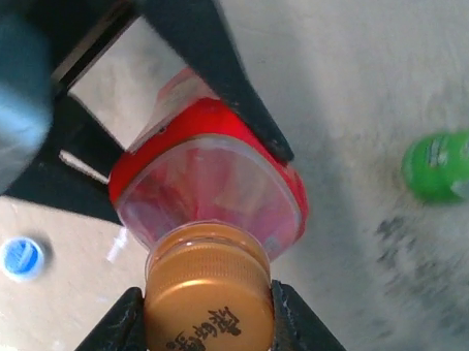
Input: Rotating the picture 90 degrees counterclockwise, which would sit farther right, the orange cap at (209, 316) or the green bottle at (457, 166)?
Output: the orange cap
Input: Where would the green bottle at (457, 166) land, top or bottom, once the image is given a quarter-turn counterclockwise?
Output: top
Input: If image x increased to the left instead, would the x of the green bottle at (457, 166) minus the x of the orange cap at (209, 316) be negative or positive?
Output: negative
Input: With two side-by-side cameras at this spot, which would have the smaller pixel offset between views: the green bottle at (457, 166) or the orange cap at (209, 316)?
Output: the green bottle
